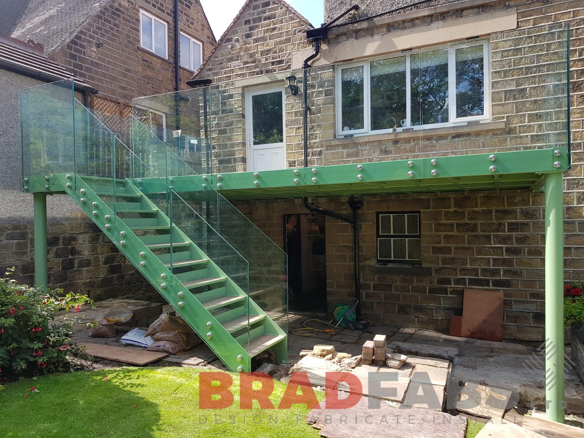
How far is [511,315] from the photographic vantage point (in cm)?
750

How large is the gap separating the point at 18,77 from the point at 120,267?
4.54 meters

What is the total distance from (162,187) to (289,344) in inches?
137

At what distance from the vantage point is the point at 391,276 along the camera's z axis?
8562 mm

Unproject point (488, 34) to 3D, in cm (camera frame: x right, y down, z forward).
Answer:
(335, -314, 737)

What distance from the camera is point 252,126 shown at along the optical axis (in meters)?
8.77

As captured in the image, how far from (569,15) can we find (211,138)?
20.5 ft

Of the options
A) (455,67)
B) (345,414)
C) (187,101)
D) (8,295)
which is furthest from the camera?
(187,101)

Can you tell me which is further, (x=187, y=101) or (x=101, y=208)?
(x=187, y=101)

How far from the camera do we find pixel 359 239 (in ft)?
29.2

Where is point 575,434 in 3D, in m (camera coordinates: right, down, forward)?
(2.65, 2.01, 4.05)

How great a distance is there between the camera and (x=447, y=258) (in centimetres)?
806

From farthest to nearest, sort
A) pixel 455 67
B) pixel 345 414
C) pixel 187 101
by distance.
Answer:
pixel 187 101 → pixel 455 67 → pixel 345 414

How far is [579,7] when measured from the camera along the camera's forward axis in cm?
686

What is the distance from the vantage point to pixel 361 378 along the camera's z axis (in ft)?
17.5

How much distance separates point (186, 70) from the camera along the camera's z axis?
48.4ft

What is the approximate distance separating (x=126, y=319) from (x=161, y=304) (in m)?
1.16

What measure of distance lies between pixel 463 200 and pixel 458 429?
4702mm

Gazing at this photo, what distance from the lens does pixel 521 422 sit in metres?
4.61

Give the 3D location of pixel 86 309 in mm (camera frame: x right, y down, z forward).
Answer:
(-3937, 1736, 8289)

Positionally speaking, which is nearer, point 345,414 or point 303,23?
point 345,414

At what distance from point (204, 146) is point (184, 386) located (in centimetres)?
435

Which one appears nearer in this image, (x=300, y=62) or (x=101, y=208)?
(x=101, y=208)
